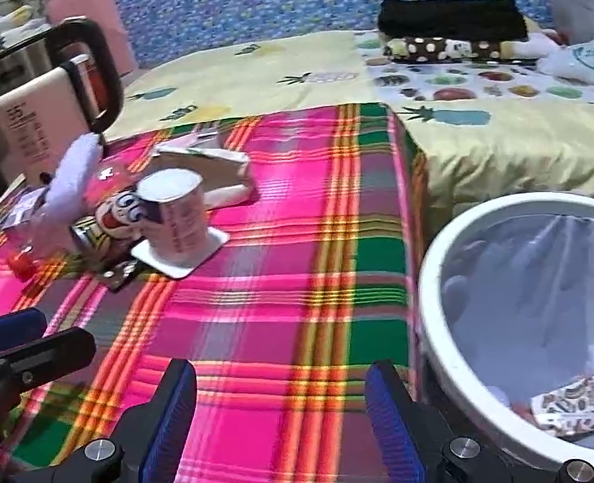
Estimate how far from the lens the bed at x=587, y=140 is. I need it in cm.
approx. 53.9 cm
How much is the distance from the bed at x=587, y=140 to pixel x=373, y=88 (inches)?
approx. 17.8 in
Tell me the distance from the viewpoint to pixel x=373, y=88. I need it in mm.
approx. 827 mm
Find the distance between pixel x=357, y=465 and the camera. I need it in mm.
approx. 167 mm
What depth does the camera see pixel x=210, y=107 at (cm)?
approx. 90.1 cm
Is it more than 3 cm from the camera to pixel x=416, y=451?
yes
